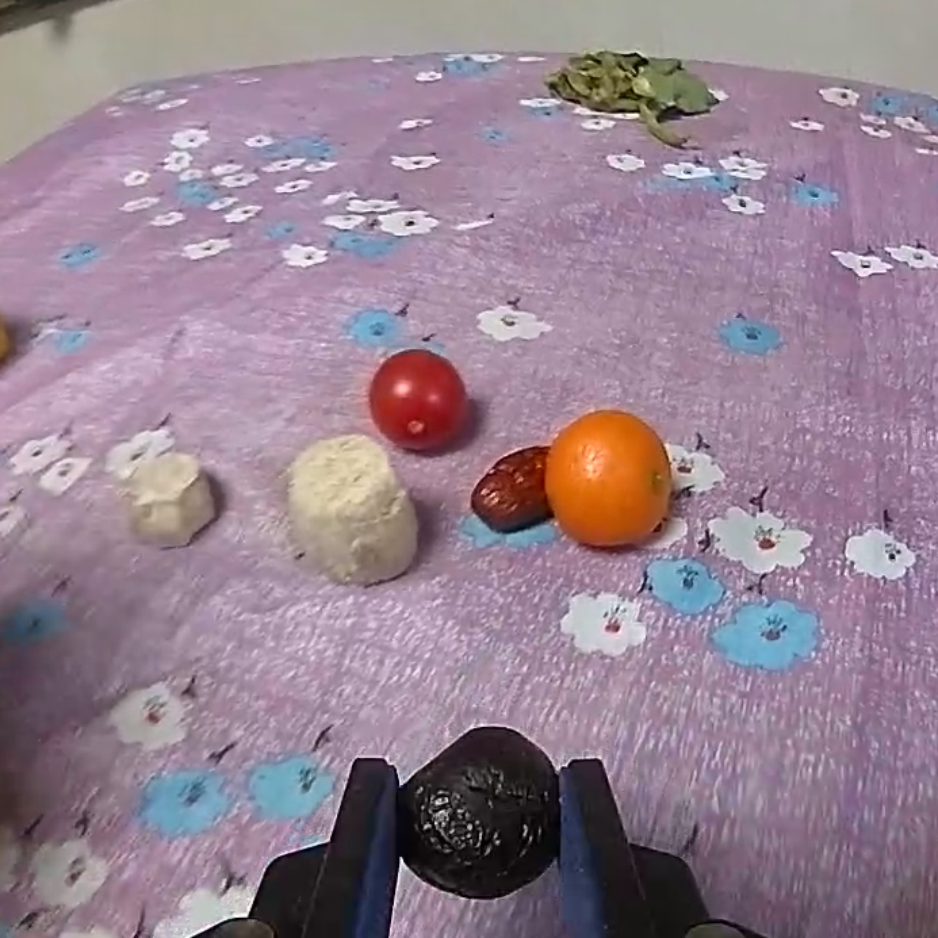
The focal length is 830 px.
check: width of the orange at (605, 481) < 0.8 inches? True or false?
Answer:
False.
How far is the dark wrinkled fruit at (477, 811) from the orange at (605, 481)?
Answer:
4.3 inches.
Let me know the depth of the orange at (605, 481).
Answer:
7.8 inches.
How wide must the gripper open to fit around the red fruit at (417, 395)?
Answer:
1.1 inches.
